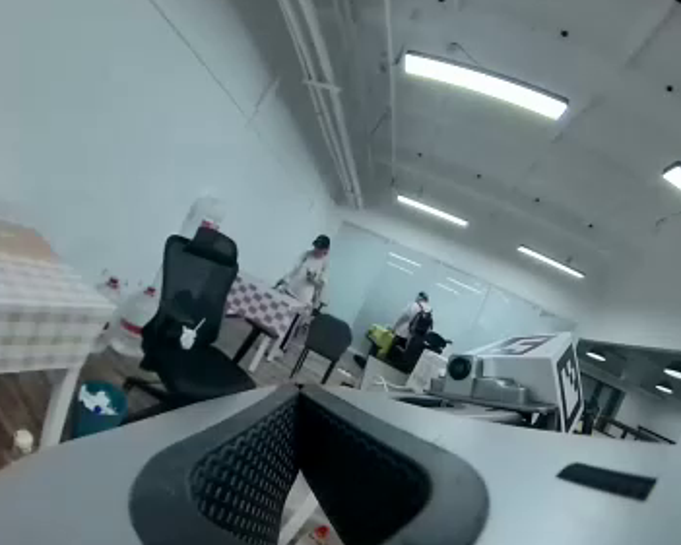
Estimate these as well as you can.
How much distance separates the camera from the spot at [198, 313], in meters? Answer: 1.545
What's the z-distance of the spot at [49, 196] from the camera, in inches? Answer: 43.1
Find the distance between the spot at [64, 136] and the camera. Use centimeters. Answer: 103.3
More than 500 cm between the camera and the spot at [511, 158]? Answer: No
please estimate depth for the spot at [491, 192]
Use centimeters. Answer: 467.5
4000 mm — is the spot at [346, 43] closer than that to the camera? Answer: Yes
